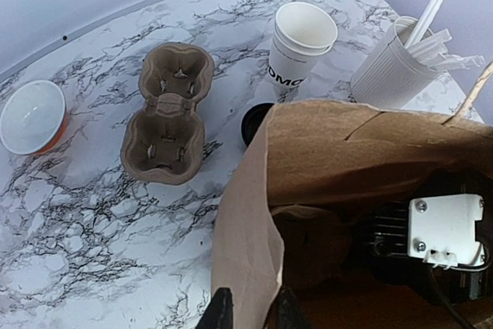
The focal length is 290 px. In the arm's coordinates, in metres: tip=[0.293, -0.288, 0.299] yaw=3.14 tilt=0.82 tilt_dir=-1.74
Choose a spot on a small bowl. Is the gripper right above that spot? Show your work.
Small bowl: pixel (34, 116)
Where the gripper would land: (254, 299)
Gap right in the picture ≈ -0.294 m
Gap up in the picture ≈ 0.197 m
Picture right, in the arm's axes = (cos(yaw), sin(yaw)) = (cos(3.14), sin(3.14)) = (-1.000, 0.002)
Picture up, in the arm's axes = (-sin(yaw), cos(yaw)) = (-0.002, -1.000)
Move = gap right × picture right + gap up × picture up = -0.294 × (-1.000, 0.002) + 0.197 × (-0.002, -1.000) = (0.294, -0.198) m
Goal = tip + move = (0.293, -0.288) + (0.294, -0.198) = (0.587, -0.486) m
Distance to move = √(0.294² + (-0.198)²) = 0.354 m
Lined up (within 0.02 m)? 0.354 ≥ 0.02, so no
